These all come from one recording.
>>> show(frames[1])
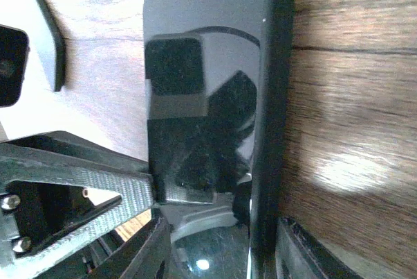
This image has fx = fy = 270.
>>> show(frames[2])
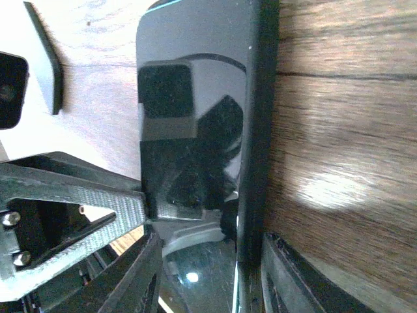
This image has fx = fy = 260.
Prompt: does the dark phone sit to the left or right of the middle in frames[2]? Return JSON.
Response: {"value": "left"}

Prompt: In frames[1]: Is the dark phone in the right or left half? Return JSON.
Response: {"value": "left"}

